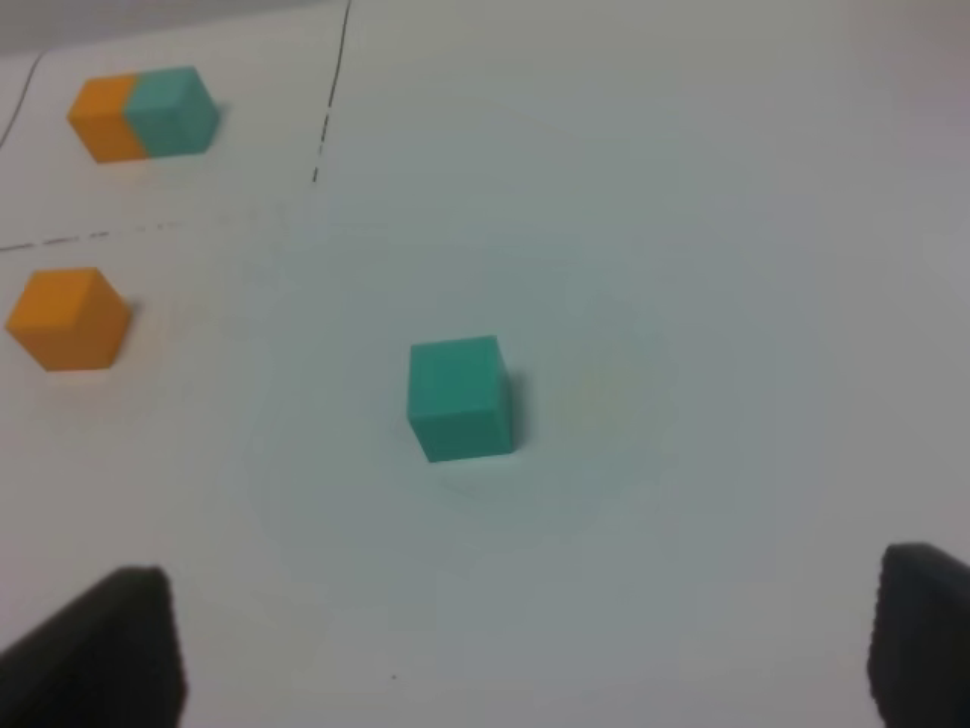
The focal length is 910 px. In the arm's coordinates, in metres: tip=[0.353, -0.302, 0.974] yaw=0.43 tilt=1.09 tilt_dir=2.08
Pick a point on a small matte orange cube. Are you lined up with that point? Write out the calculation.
Small matte orange cube: at (68, 319)
Spot straight below the gripper: below the image
Error right in the image ≈ -0.255 m
Error up in the image ≈ 0.280 m
Image right, in the arm's axes = (cos(yaw), sin(yaw)) = (cos(0.43), sin(0.43)) = (0.909, 0.417)
Image up, in the arm's axes = (-sin(yaw), cos(yaw)) = (-0.417, 0.909)
Move = error right × image right + error up × image up = -0.255 × (0.909, 0.417) + 0.280 × (-0.417, 0.909) = (-0.349, 0.148) m
New position = tip + move = (0.353, -0.302) + (-0.349, 0.148) = (0.004, -0.154) m
Distance to move = √((-0.349)² + 0.148²) = 0.379 m
Lined up (within 0.02 m)? 0.379 ≥ 0.02, so no
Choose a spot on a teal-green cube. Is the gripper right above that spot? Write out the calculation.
Teal-green cube: at (459, 401)
Spot straight below the gripper: below the image
Error right in the image ≈ -0.044 m
Error up in the image ≈ 0.195 m
Image right, in the arm's axes = (cos(yaw), sin(yaw)) = (cos(0.43), sin(0.43)) = (0.909, 0.417)
Image up, in the arm's axes = (-sin(yaw), cos(yaw)) = (-0.417, 0.909)
Move = error right × image right + error up × image up = -0.044 × (0.909, 0.417) + 0.195 × (-0.417, 0.909) = (-0.121, 0.159) m
New position = tip + move = (0.353, -0.302) + (-0.121, 0.159) = (0.232, -0.143) m
Distance to move = √((-0.121)² + 0.159²) = 0.200 m
Lined up (within 0.02 m)? 0.200 ≥ 0.02, so no
